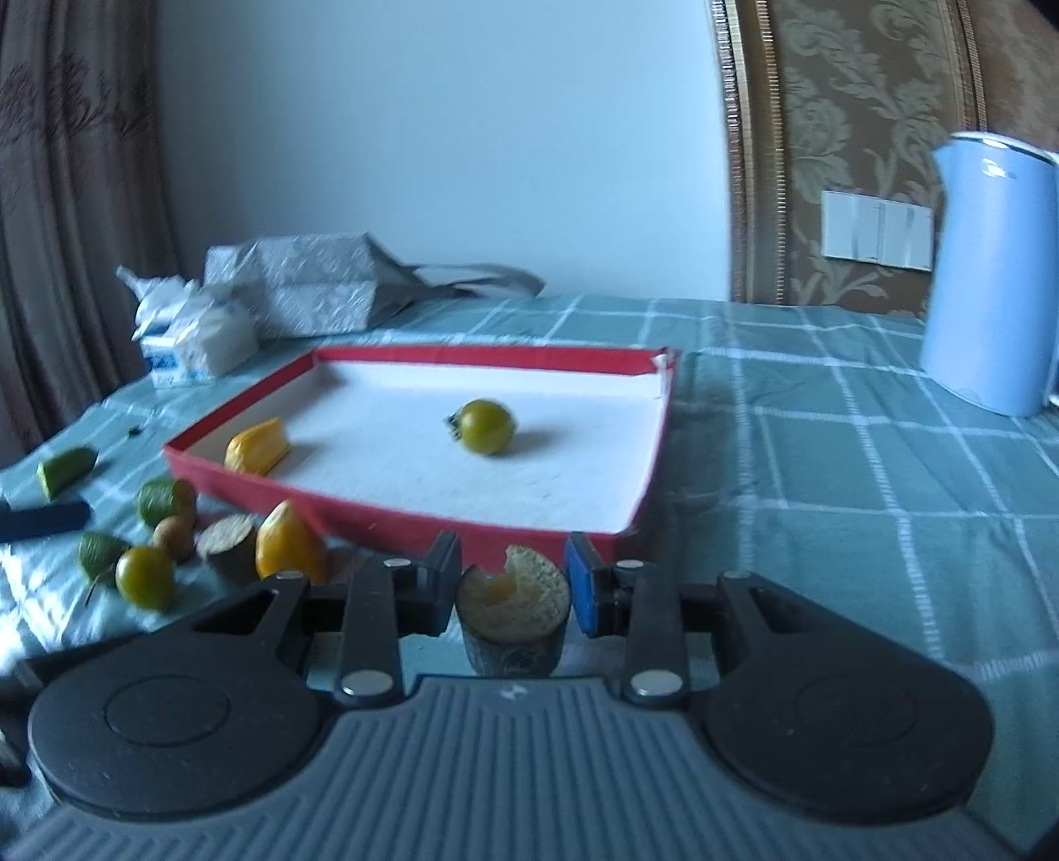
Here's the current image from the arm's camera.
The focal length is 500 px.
Q: I'd like to know the distance between the tray at [376, 473] and the green tomato at [483, 426].
A: Approx. 7.4 cm
Q: Could you tell me whether the green tomato at [483, 426] would fit into a gap 8 cm wide? Reply YES or NO.
A: YES
Q: distance from camera to the green tomato at [483, 426]?
A: Approx. 28.6 cm
